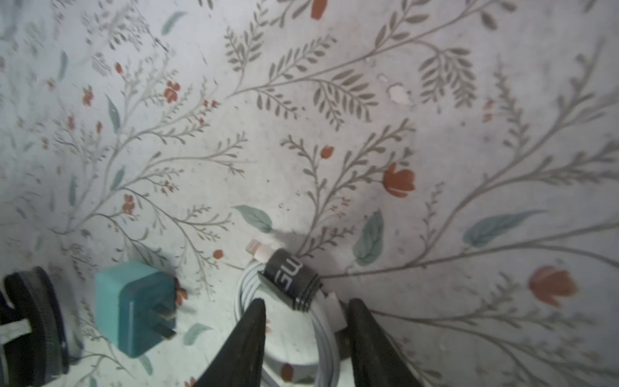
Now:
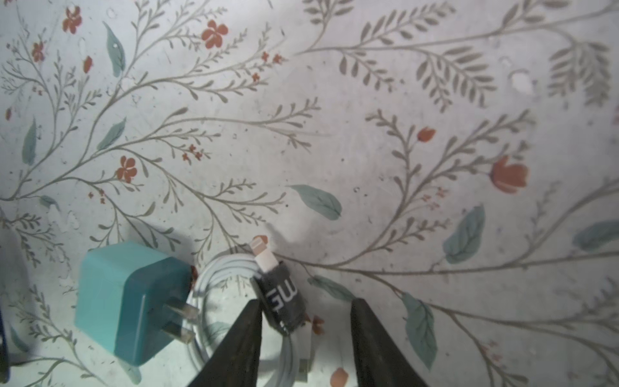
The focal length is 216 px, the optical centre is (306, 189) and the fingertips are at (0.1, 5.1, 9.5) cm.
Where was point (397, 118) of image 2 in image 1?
[303, 140]
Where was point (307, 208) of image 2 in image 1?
[247, 224]
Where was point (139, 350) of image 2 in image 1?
[133, 346]
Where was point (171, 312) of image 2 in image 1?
[157, 316]
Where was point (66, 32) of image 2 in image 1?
[85, 105]
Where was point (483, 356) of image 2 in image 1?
[400, 353]
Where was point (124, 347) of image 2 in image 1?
[124, 344]
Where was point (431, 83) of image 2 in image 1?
[326, 106]
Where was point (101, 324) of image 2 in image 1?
[108, 326]
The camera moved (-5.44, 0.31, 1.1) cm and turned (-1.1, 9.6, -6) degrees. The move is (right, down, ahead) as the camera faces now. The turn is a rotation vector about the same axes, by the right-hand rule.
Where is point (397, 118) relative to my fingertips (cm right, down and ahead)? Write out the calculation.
Same point in image 1: (303, 140)
Lens distortion: small
With the camera's turn undone = (303, 140) rotated by (1.1, -9.6, 6) degrees = (272, 133)
Shift in x = 272 - 397 = -125 px
Pixels from centre = 272 - 306 = -34 px
Depth = (focal length · move right - pixels from centre · move ahead) / shift = (216 · (-5.44) - (-34) · 1.1) / (-125) = (-1175.04 - (-37.4)) / (-125) = -1137.64 / (-125) = 9.1 cm
Right of the camera ≈ 3.8 cm
Down from the camera ≈ -2.8 cm
From the fingertips = (right, down, depth) - fingertips = (3.8, -2.8, 9.1) - (0.1, 5.1, 9.5) = (3.7, -7.9, -0.4) cm
Would the fingertips close on that exact spot? no
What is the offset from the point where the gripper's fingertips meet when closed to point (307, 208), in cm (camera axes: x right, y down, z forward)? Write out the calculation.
Same point in image 1: (247, 224)
Lens distortion: small
With the camera's turn undone = (247, 224) rotated by (1.1, -9.6, 6) degrees = (203, 213)
Shift in x = 203 - 307 = -104 px
Pixels from centre = 203 - 306 = -103 px
Depth = (focal length · move right - pixels from centre · move ahead) / shift = (216 · (-5.44) - (-103) · 1.1) / (-104) = (-1175.04 - (-113.3)) / (-104) = -1061.74 / (-104) = 10.2 cm
Right of the camera = (x - centre x) · depth / focal length = (307 - 306) · 10.2 / 216 = 0.0 cm
Down from the camera = (y - centre y) · depth / focal length = (208 - 189) · 10.2 / 216 = 0.9 cm
From the fingertips = (right, down, depth) - fingertips = (0.0, 0.9, 10.2) - (0.1, 5.1, 9.5) = (-0.1, -4.2, 0.7) cm
Would the fingertips close on that exact spot? no
